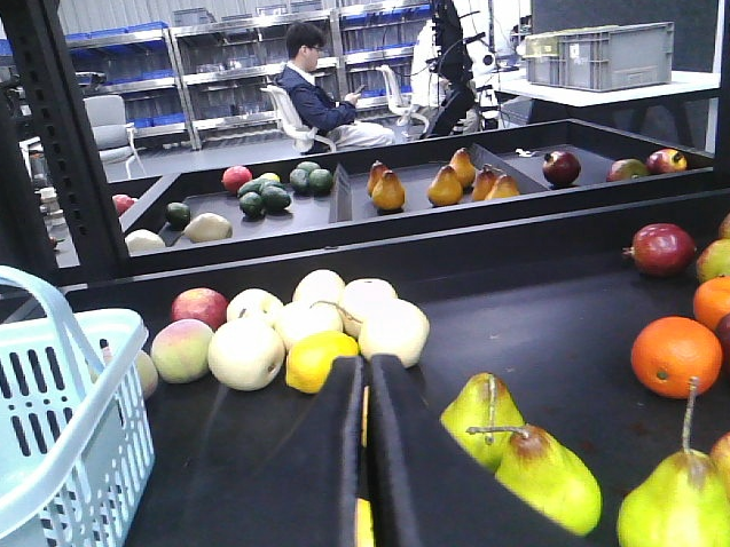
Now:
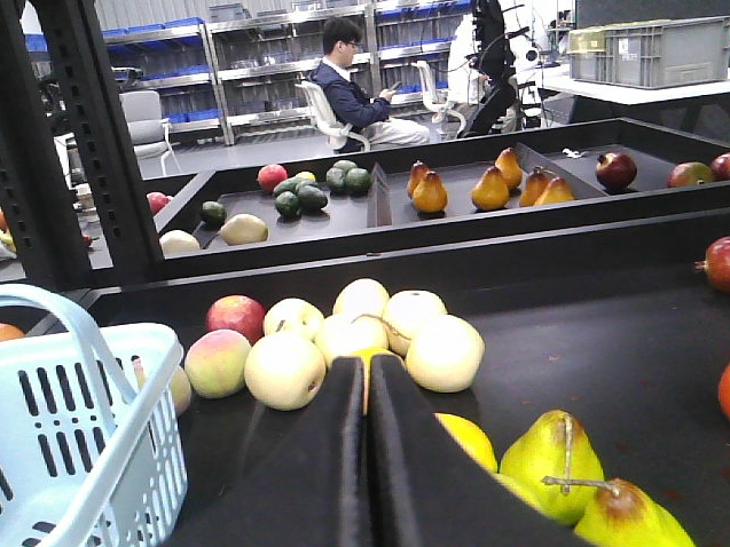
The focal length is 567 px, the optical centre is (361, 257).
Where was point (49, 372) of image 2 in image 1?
[21, 356]
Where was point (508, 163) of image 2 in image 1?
[462, 162]
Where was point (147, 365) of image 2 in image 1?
[114, 346]
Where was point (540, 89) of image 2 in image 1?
[497, 93]
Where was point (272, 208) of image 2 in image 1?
[236, 208]
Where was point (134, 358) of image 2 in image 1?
[102, 343]
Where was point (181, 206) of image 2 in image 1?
[146, 207]
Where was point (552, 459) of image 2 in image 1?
[479, 415]
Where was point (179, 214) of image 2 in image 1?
[144, 215]
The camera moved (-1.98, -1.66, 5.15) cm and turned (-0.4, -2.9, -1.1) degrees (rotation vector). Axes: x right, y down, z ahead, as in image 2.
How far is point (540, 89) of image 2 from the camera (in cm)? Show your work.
Same point in image 1: (497, 93)
Lens distortion: small
With the camera's turn undone = (497, 93) rotated by (0.4, 2.9, 1.1) degrees = (531, 89)
Disparity in x = 531 − 540 = -9 px, too small to triangulate
Depth by eye ≈ 225.0 cm
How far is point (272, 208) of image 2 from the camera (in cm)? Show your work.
Same point in image 1: (236, 208)
Lens distortion: small
With the camera's turn undone = (236, 208) rotated by (0.4, 2.9, 1.1) degrees = (267, 202)
Disparity in y = 202 − 208 = -6 px, too small to triangulate
Depth by eye ≈ 139.7 cm
